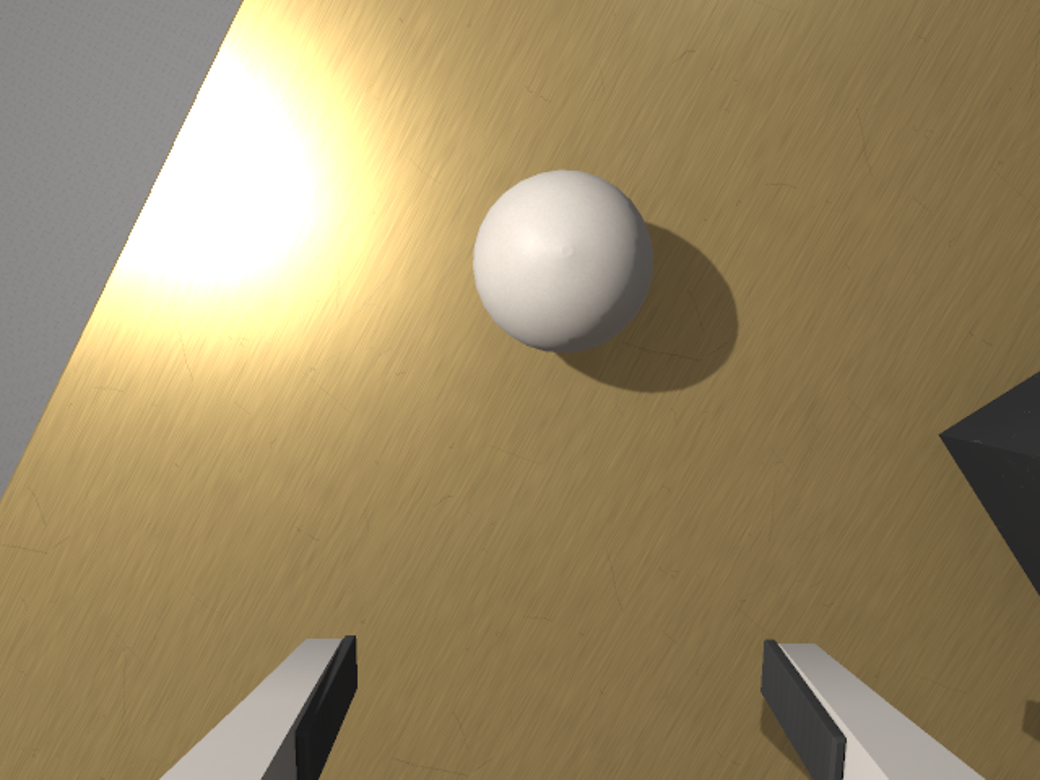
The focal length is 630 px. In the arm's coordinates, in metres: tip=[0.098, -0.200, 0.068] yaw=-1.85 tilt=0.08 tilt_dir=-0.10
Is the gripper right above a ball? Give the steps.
Ball: at (563, 260)
Going straight down, the gripper lands at: (544, 489)
Offset right in the picture ≈ 0.003 m
Offset up in the picture ≈ 0.077 m
Picture right, in the arm's axes = (cos(yaw), sin(yaw)) = (cos(-1.85), sin(-1.85)) = (-0.276, -0.961)
Picture up, in the arm's axes = (-sin(yaw), cos(yaw)) = (0.961, -0.276)
Move = offset right × picture right + offset up × picture up = 0.003 × (-0.276, -0.961) + 0.077 × (0.961, -0.276) = (0.073, -0.024) m
Goal = tip + move = (0.098, -0.200) + (0.073, -0.024) = (0.171, -0.224) m
Length of the move = √(0.073² + (-0.024)²) = 0.077 m
Lined up (within 0.02 m)? 0.077 ≥ 0.02, so no
